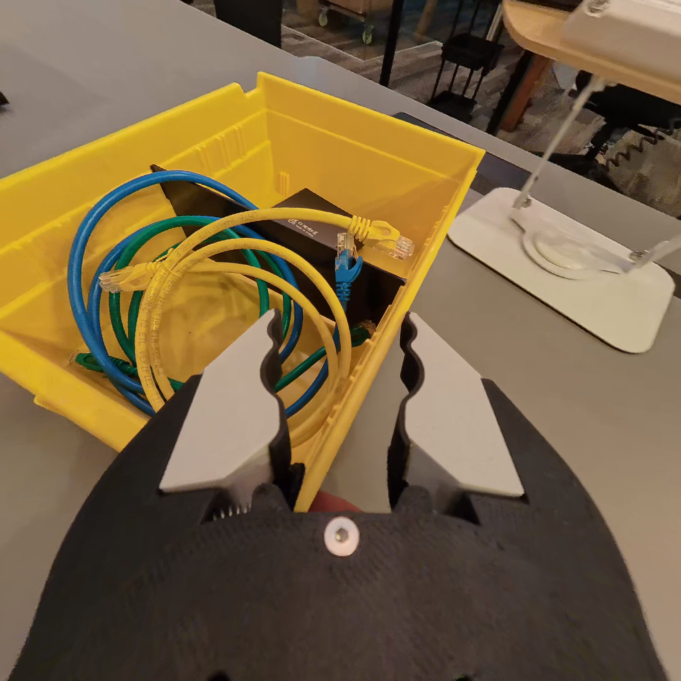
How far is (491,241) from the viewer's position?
32.6 centimetres

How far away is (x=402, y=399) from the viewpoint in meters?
0.22

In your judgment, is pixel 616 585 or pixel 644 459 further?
pixel 644 459

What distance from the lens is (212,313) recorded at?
22.8 centimetres

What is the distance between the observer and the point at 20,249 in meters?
0.15

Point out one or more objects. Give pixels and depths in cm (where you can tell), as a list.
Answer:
- black divider (177, 191): 20.1 cm
- grey bench (560, 397): 23.3 cm
- yellow plastic bin (368, 154): 24.7 cm
- switch (319, 238)

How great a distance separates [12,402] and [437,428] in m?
0.27

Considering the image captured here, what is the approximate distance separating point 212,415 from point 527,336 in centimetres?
27.9

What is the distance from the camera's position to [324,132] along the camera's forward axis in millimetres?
249

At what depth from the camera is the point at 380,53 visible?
2770mm

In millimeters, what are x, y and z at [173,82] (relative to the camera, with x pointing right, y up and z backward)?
(-279, 432, -478)

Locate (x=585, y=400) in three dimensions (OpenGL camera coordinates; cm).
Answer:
(20.0, -4.9, -23.4)

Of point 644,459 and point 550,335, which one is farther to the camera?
point 550,335

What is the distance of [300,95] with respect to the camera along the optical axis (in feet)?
0.78

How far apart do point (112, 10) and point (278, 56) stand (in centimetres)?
40.2

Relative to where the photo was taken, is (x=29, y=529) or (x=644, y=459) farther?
(x=644, y=459)

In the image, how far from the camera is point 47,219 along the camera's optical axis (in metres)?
0.16

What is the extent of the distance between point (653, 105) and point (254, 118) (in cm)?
182.5
